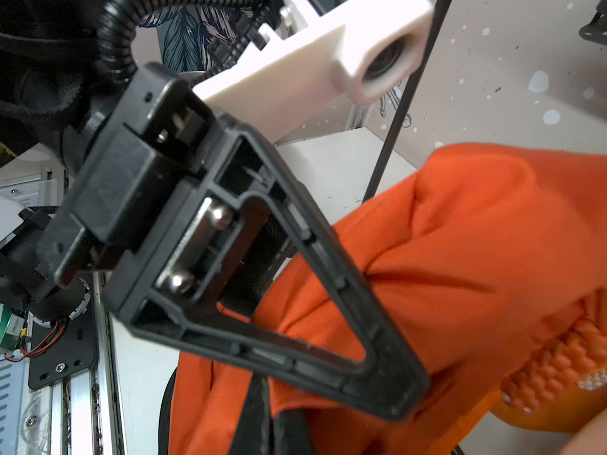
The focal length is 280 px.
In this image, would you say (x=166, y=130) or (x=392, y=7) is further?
(x=392, y=7)

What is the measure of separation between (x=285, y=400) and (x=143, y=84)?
9.0cm

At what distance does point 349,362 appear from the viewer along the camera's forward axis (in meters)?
0.08

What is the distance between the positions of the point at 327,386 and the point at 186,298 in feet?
0.15

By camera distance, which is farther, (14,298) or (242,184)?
(14,298)

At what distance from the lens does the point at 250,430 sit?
66 millimetres

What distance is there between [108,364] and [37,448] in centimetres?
9.3

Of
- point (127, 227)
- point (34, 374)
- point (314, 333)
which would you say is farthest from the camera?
point (34, 374)

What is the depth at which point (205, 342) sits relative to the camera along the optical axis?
0.252 ft

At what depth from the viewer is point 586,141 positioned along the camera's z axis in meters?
0.51

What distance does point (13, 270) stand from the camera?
251 mm

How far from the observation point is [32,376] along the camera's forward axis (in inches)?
11.83

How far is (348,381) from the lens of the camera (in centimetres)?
7.6

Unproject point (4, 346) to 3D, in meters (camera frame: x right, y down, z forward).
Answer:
(-0.386, 0.144, 0.314)

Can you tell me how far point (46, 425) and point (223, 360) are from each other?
0.38 m

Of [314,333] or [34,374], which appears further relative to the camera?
[34,374]

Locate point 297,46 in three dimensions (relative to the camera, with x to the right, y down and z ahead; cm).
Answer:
(-0.3, -5.9, 9.5)

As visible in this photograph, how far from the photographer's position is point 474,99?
2.048 feet

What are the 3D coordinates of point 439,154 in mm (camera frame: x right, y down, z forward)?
(49, -25, 107)

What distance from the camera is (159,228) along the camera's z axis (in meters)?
0.07

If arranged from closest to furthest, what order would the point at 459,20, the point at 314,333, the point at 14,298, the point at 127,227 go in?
the point at 127,227
the point at 314,333
the point at 14,298
the point at 459,20

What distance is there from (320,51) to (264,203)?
0.199ft
